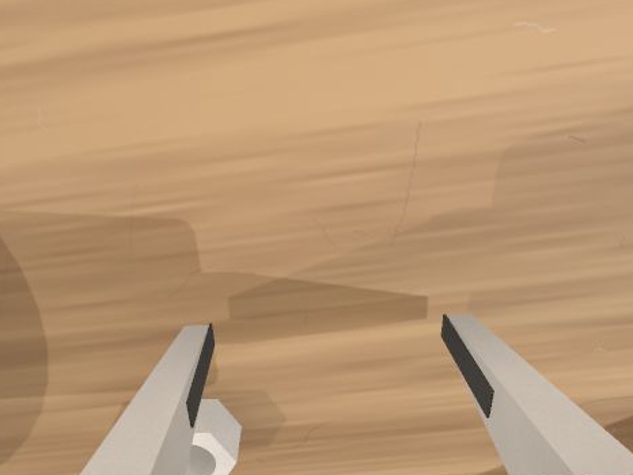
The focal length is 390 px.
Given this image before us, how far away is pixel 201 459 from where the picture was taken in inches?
5.39

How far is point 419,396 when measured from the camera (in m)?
0.139

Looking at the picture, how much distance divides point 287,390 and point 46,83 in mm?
116

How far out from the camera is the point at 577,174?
0.110 meters

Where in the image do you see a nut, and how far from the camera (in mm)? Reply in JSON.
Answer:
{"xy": [215, 439], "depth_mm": 123}

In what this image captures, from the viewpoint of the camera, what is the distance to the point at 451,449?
0.150 m

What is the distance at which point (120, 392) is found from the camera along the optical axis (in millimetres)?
131

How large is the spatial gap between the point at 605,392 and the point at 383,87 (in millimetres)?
129

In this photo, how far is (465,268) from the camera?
0.120m

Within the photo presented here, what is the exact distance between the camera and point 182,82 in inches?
3.65

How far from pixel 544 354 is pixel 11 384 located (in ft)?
0.583

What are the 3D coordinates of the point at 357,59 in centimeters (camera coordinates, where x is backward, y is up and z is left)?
(-9.4, 4.4, -1.0)

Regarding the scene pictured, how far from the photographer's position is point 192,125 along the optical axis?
0.319 ft

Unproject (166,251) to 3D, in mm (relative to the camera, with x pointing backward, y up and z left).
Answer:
(-111, -4, 45)

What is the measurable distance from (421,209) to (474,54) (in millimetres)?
41
